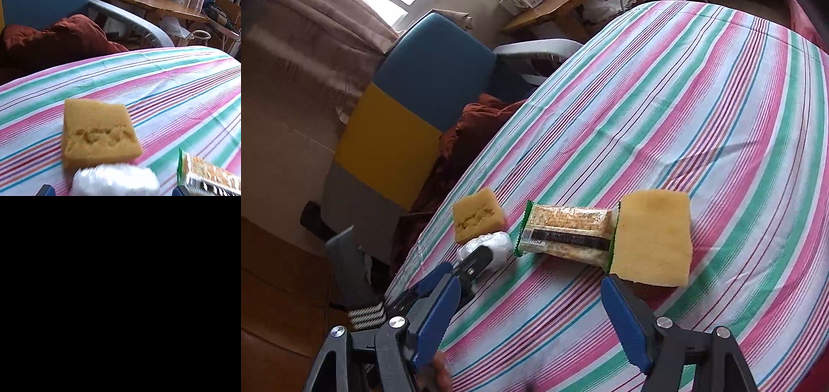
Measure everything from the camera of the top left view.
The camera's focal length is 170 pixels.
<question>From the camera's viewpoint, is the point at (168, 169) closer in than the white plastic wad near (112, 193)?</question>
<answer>No</answer>
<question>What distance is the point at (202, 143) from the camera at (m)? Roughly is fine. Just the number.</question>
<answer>0.20</answer>
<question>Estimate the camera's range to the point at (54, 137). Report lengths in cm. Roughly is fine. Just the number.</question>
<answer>17</answer>
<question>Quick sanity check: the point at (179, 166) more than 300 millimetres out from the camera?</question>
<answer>No</answer>
